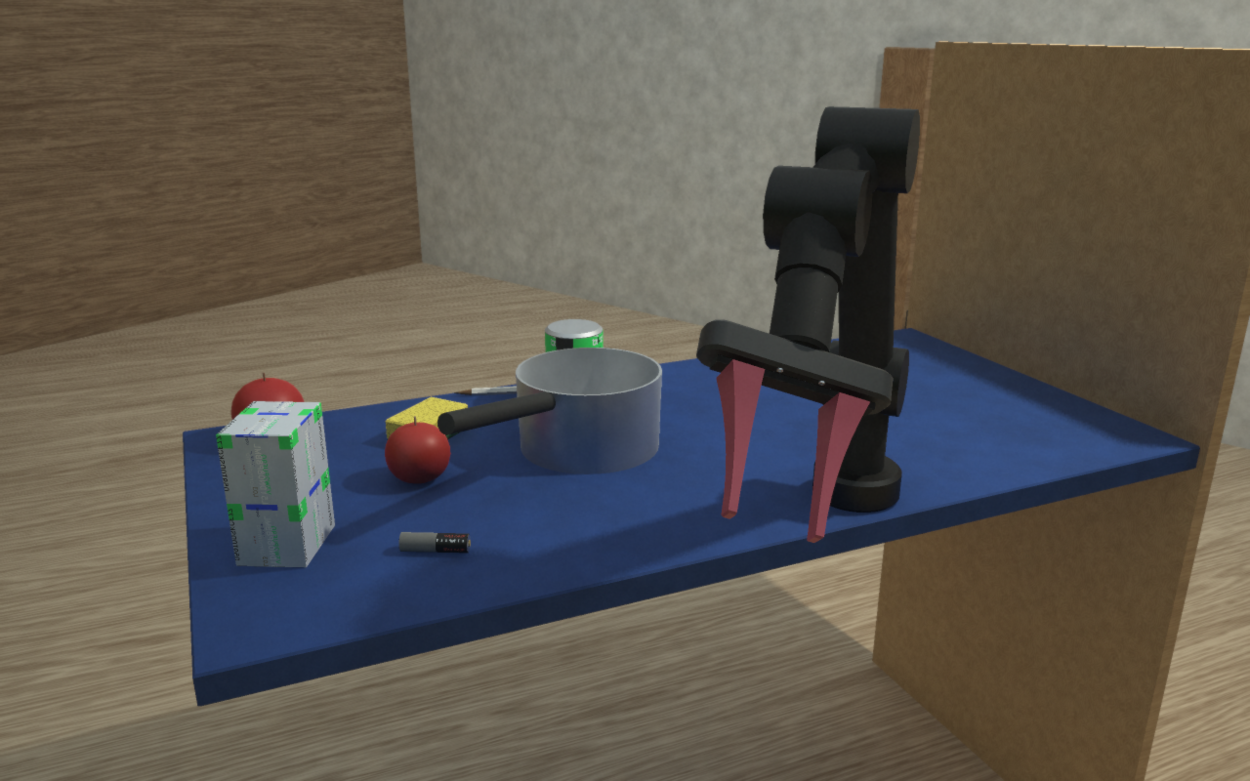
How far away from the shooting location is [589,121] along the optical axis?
4.052 m

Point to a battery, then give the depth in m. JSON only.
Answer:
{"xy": [435, 542], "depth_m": 0.937}

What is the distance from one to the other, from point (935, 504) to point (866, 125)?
0.424 meters

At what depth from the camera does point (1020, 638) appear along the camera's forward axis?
4.947 ft

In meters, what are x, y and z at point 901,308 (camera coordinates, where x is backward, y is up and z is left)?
(-3.215, 0.267, -0.897)

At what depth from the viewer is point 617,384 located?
1.238 meters

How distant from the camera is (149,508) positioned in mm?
2474

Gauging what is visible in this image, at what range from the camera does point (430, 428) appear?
107.4 centimetres

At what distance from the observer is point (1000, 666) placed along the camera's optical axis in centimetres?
155.6

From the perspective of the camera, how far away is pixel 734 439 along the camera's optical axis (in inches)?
28.13

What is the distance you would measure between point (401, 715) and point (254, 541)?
0.930 m

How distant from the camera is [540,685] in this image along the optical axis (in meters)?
1.811

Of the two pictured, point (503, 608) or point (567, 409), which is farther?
point (567, 409)

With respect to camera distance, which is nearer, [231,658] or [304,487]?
[231,658]

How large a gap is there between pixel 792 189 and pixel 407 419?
22.91 inches

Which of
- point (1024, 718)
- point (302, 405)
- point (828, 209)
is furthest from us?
point (1024, 718)

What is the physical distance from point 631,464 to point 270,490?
0.399 meters

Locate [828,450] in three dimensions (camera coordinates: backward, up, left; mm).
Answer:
(-730, -44, -150)
